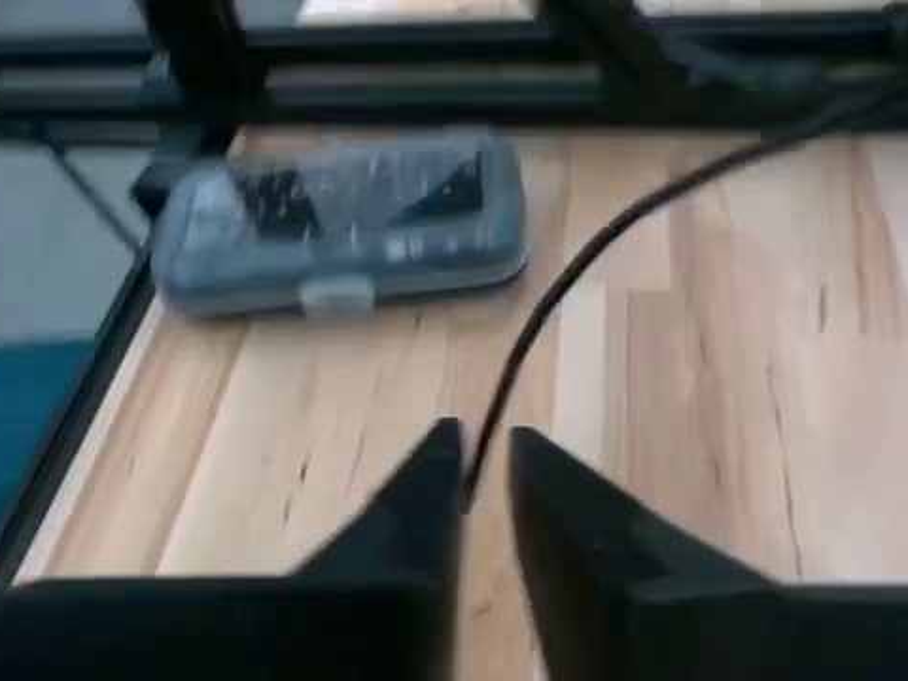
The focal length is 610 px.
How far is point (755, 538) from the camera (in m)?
0.19
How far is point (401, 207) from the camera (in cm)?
25.3
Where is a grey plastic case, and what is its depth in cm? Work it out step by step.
Location: (375, 254)
Edge pixels: (154, 246), (523, 210)
Size in pixels = sqrt((523 - 154)^2 + (246 - 210)^2) = 371 px
Physical size ≈ 15.5 cm
Distance from the camera = focal length * physical size / size in pixels = 610 * 15.5 / 371 = 25.5 cm
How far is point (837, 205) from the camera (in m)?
0.26
